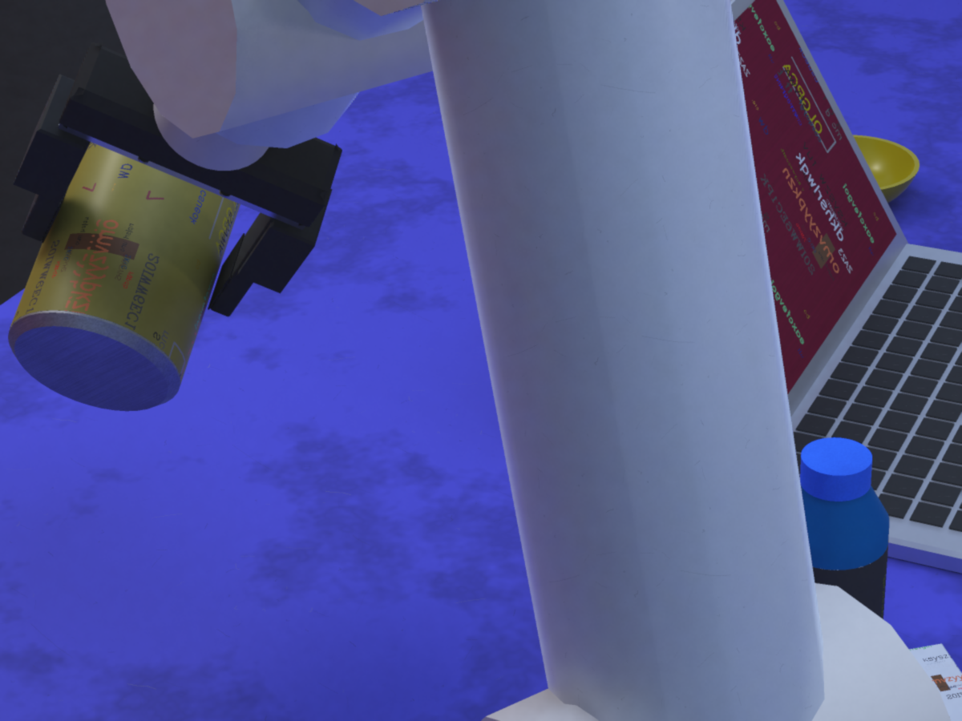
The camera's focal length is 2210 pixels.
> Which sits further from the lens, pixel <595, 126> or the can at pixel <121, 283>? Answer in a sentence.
The can at pixel <121, 283> sits farther back.
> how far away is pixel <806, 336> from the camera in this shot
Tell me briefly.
1175 millimeters, roughly.
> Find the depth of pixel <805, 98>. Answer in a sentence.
Pixel <805, 98> sits about 1252 millimeters away.
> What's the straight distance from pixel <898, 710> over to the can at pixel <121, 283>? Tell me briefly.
Somewhere around 397 millimeters.
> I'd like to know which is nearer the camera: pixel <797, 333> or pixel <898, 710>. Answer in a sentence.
That would be pixel <898, 710>.
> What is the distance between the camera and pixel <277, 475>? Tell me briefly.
Around 1132 millimeters.
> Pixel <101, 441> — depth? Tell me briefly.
Around 1167 millimeters.
